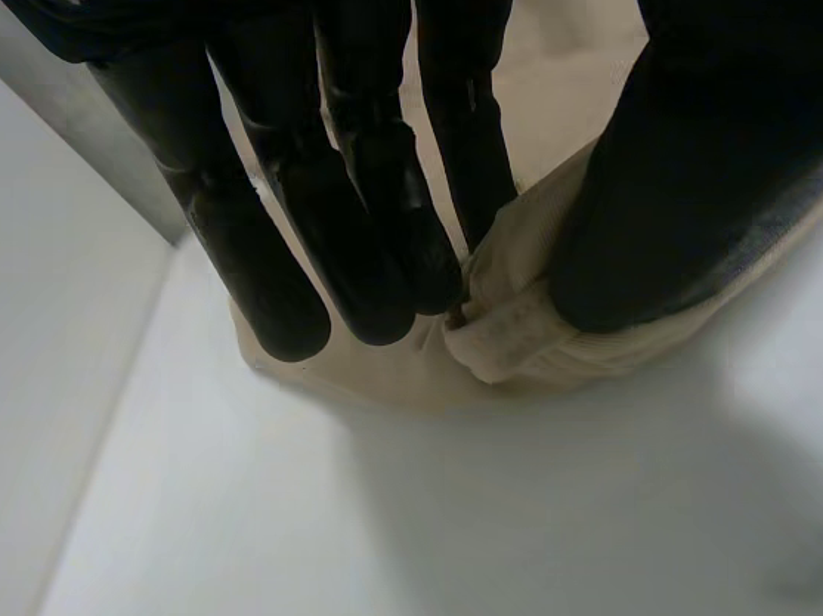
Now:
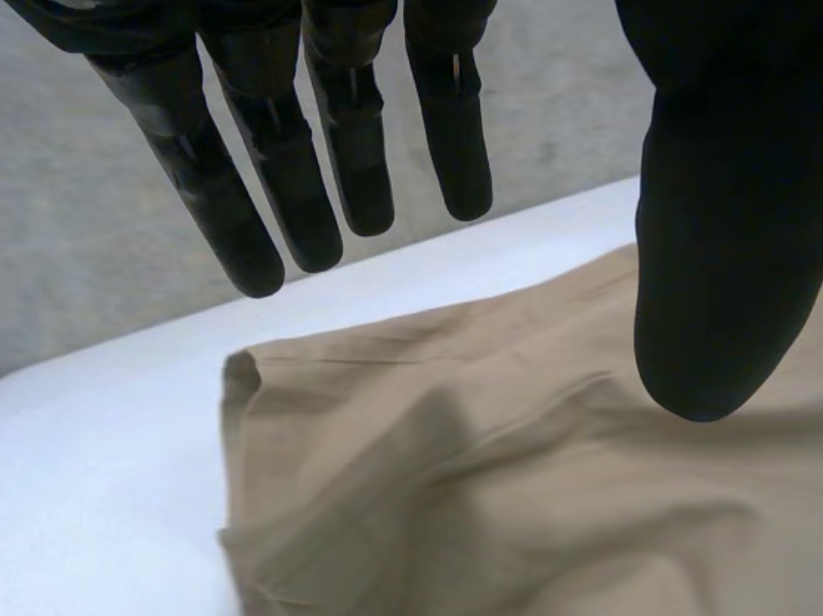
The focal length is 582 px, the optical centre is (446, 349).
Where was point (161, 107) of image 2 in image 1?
on the gripper
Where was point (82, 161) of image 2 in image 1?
out of view
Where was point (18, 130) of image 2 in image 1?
out of view
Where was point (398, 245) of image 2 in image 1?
out of view
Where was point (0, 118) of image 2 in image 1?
out of view
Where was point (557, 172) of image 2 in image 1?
out of view
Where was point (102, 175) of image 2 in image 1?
out of view
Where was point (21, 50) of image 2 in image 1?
out of view
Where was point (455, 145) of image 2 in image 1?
moved
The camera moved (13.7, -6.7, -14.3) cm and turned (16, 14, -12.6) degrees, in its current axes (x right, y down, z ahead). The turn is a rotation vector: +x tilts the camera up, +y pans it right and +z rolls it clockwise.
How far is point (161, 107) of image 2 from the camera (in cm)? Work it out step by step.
Match in image 1: it moves with the camera, so can't triangulate
Estimated depth ≈ 10.3 cm
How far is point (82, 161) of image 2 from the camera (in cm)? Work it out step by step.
Match in image 1: out of view, so can't triangulate
Estimated depth ≈ 64.7 cm
